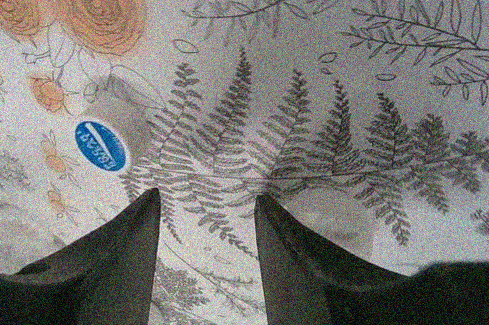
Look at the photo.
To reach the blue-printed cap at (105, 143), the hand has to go left.
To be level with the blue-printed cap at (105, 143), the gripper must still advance 17 millimetres.
